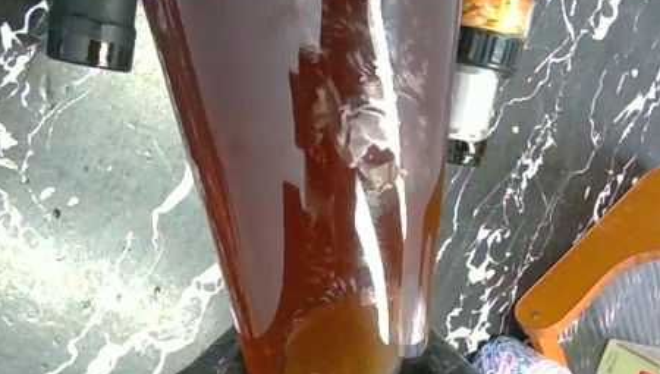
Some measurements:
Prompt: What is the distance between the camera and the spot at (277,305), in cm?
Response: 10.2 cm

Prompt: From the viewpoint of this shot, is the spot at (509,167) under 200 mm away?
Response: No

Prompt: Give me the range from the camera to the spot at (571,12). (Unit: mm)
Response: 430 mm

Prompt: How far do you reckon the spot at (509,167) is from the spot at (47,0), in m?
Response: 0.298 m

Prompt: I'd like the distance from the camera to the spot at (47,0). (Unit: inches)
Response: 10.7 in

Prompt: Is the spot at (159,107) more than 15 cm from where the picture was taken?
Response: Yes

